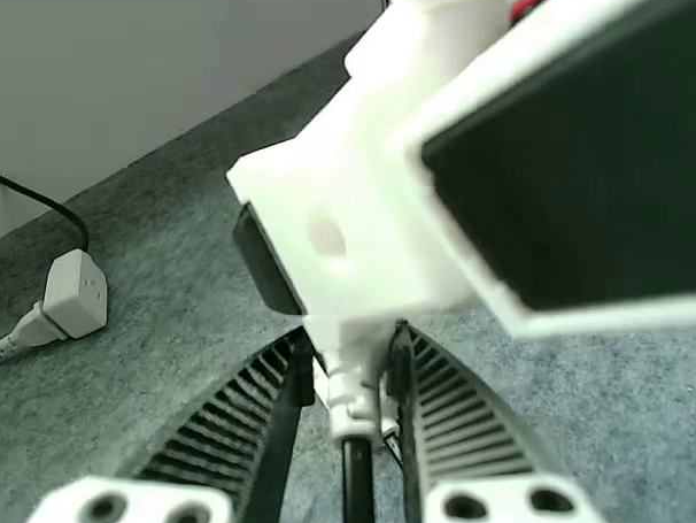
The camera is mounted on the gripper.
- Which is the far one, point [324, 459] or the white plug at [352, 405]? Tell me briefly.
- point [324, 459]
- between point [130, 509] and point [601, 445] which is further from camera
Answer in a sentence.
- Point [601, 445] is deeper.
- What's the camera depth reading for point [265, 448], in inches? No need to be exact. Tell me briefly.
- Roughly 3 inches.
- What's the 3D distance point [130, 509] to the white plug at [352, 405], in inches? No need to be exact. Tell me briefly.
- About 2 inches.
